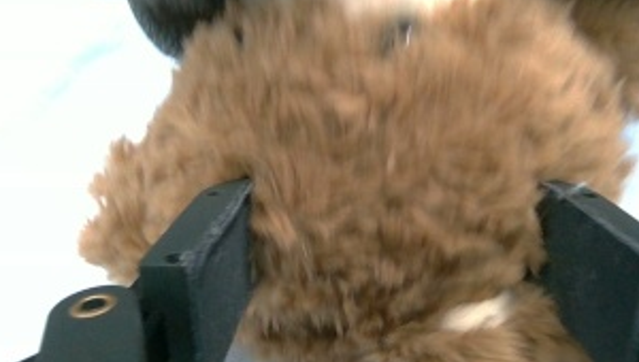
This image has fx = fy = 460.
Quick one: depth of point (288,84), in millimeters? 94 millimeters
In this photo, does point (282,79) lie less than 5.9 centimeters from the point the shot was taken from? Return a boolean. False
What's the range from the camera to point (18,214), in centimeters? 22 centimeters
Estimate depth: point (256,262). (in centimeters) 9 centimeters
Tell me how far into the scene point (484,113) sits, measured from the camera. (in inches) 3 inches
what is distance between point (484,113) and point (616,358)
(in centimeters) 5 centimeters
